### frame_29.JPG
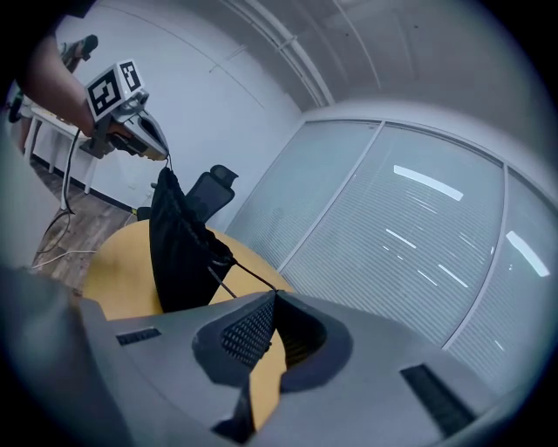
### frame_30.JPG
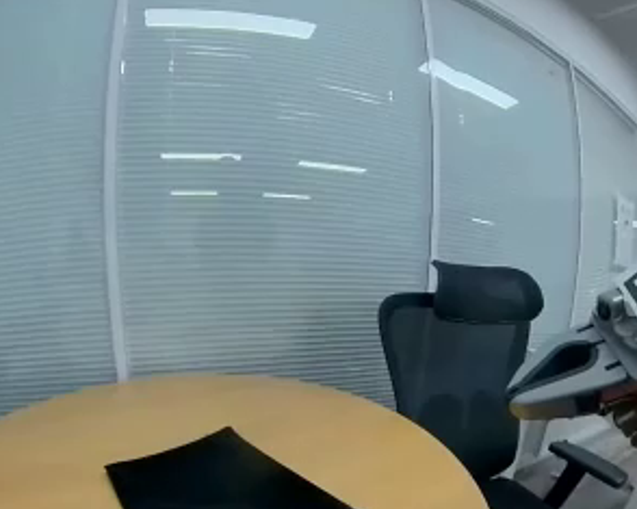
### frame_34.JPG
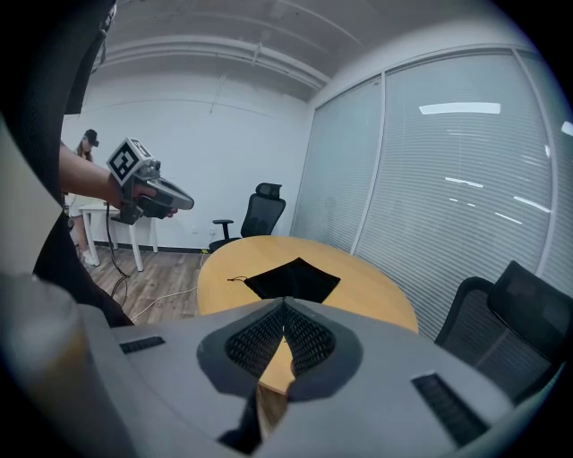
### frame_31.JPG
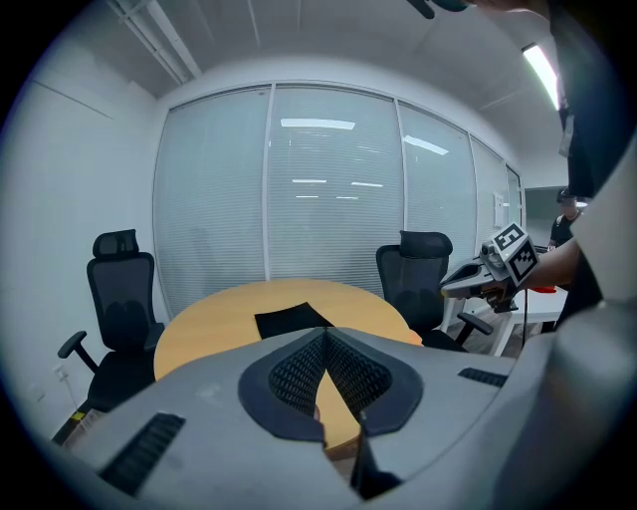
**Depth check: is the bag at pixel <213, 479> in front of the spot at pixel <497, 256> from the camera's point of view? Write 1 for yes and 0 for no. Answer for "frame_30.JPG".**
1

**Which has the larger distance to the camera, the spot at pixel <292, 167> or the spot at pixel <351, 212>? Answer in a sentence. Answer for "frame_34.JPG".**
Seen from the camera, of the spot at pixel <292, 167> and the spot at pixel <351, 212> the further one is the spot at pixel <292, 167>.

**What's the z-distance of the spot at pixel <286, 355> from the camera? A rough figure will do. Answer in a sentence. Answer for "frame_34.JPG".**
The scene depth at the spot at pixel <286, 355> is 0.2 m.

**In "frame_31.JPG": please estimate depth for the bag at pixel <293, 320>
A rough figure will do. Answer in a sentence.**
The bag at pixel <293, 320> lies at roughly 0.5 m from the camera.

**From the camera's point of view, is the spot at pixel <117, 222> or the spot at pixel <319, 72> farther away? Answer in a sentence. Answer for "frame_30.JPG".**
From the camera's viewpoint, the farther of the spot at pixel <319, 72> and the spot at pixel <117, 222> is the spot at pixel <319, 72>.

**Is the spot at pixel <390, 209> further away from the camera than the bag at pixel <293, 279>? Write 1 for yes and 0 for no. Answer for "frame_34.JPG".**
1

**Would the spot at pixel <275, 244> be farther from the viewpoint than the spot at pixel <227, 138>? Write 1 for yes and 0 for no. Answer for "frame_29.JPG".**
0

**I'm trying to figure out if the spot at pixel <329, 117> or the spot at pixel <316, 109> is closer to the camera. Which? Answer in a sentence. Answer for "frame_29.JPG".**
Between the spot at pixel <329, 117> and the spot at pixel <316, 109>, the lens is nearest to the spot at pixel <329, 117>.

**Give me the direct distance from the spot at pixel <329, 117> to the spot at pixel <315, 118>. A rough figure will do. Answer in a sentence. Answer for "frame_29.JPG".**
The 3D distance between the spot at pixel <329, 117> and the spot at pixel <315, 118> comes to 0.2 m.

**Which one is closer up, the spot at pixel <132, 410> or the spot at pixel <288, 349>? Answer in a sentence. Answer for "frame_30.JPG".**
Looking at the spot at pixel <132, 410> and the spot at pixel <288, 349>, the camera sits closer to the spot at pixel <132, 410>.

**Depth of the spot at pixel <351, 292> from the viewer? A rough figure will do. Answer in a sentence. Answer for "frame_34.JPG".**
From where the picture was taken, the spot at pixel <351, 292> is about 0.5 m away.

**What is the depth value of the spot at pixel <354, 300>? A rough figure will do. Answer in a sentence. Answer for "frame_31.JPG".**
The camera is separated from the spot at pixel <354, 300> by 0.7 m.

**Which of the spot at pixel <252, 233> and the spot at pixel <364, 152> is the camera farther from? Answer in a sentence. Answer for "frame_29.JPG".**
Comparing how far the spot at pixel <252, 233> and the spot at pixel <364, 152> are from the camera, the farther is the spot at pixel <252, 233>.

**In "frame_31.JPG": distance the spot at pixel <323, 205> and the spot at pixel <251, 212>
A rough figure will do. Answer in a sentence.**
From the spot at pixel <323, 205> to the spot at pixel <251, 212> it is 0.5 m.

